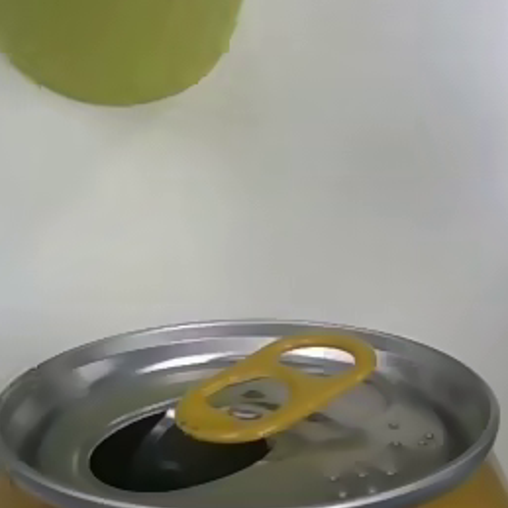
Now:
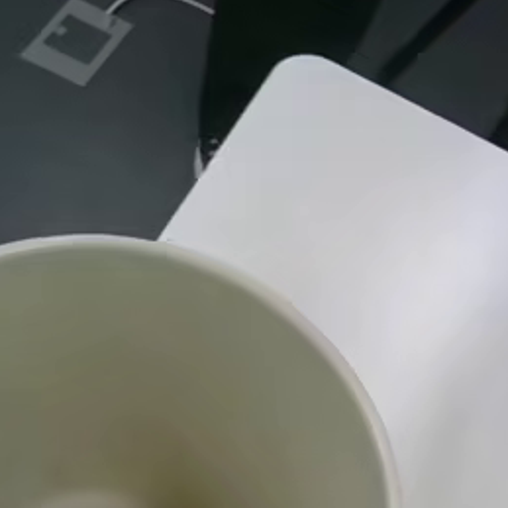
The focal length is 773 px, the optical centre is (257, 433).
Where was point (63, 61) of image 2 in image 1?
out of view
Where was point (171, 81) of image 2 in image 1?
out of view
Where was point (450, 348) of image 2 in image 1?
out of view
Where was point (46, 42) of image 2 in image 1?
out of view
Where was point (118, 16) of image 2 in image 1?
out of view
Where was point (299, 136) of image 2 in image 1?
out of view
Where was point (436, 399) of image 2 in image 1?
out of view
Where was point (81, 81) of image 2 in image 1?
out of view
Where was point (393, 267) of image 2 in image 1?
out of view
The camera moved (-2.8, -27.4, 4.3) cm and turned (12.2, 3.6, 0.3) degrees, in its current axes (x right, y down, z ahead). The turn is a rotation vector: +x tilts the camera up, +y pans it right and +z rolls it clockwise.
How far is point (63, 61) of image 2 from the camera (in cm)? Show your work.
Match in image 1: out of view, so can't triangulate
Estimated depth ≈ 160.4 cm
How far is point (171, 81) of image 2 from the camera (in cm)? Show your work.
Match in image 1: out of view, so can't triangulate
Estimated depth ≈ 163.5 cm
